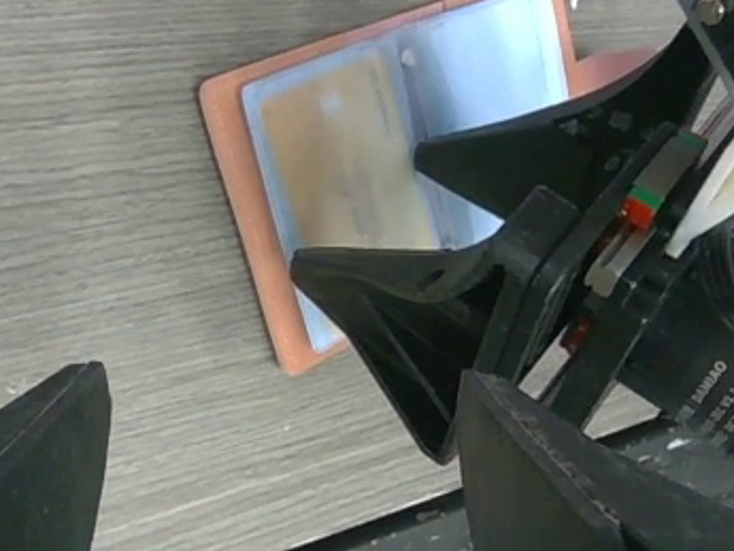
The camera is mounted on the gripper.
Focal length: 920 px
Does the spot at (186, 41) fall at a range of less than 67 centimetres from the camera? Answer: Yes
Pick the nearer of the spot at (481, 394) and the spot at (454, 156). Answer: spot at (481, 394)
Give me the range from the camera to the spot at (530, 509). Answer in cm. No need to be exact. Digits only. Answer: 11
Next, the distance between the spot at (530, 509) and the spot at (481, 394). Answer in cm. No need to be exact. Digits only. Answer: 3
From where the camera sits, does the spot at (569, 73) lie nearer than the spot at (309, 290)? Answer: No
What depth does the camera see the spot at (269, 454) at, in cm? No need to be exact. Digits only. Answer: 32
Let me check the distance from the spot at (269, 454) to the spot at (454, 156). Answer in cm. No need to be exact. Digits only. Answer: 12
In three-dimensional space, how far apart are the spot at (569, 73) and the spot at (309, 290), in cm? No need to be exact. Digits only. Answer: 16
